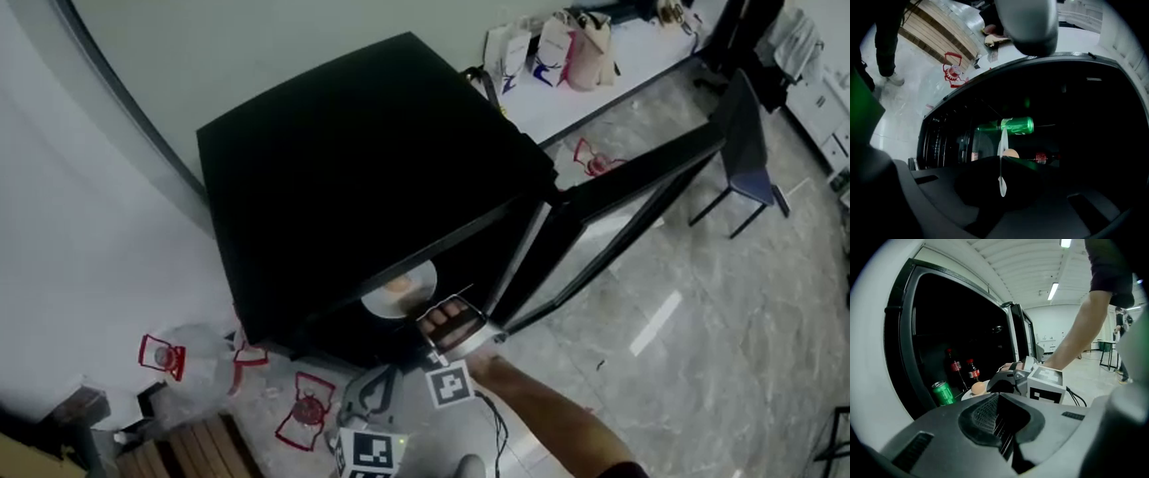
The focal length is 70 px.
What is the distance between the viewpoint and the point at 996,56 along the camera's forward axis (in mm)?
1084

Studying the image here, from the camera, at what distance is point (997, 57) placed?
1066 millimetres

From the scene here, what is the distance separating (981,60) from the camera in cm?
118.0

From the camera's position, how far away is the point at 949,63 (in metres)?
0.656

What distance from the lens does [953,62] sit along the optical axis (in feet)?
2.272

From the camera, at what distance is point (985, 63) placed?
1.073 meters

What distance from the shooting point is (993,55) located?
1140 millimetres

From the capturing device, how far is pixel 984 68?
102.4 cm
